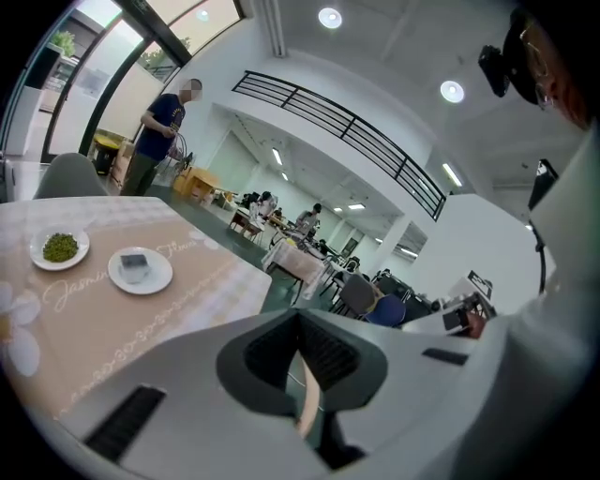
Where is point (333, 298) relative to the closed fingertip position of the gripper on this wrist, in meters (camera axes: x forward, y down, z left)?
(2.449, 1.070, -0.708)

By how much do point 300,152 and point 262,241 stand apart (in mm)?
2549

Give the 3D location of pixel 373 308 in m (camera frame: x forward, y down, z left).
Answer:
(1.799, 1.004, -1.133)

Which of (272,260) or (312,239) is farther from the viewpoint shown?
(312,239)

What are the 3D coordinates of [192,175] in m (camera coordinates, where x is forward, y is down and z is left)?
(3.072, -1.714, 2.734)

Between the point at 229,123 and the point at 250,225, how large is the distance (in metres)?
3.186

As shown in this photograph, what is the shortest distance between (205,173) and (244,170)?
1.693 m

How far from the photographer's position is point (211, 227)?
2.520 metres

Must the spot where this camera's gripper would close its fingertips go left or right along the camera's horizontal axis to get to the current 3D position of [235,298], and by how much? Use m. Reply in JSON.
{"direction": "left", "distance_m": 0.174}

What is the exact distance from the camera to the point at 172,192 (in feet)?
8.622

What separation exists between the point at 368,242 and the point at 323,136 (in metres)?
4.208

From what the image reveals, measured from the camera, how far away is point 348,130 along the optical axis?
2560 mm

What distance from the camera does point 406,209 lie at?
272.0 centimetres

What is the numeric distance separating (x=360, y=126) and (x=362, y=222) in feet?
10.777

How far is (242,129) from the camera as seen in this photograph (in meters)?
3.498

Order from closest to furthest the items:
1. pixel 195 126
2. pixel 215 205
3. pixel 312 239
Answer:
pixel 312 239 → pixel 195 126 → pixel 215 205

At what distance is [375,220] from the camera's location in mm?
4553

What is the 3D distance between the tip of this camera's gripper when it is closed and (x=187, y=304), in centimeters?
29.3

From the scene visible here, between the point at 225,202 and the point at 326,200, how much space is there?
3726mm

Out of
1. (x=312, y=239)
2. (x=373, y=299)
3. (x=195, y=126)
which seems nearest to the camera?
(x=373, y=299)

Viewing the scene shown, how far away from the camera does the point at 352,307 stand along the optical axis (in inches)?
60.99

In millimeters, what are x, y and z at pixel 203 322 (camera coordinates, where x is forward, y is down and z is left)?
(240, 170, 191)

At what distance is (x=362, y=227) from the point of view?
16.378 feet

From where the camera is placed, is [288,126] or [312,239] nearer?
[312,239]

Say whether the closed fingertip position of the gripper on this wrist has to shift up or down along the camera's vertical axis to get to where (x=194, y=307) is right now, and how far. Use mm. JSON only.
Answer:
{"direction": "down", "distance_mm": 95}

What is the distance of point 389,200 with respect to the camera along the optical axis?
2.706 m
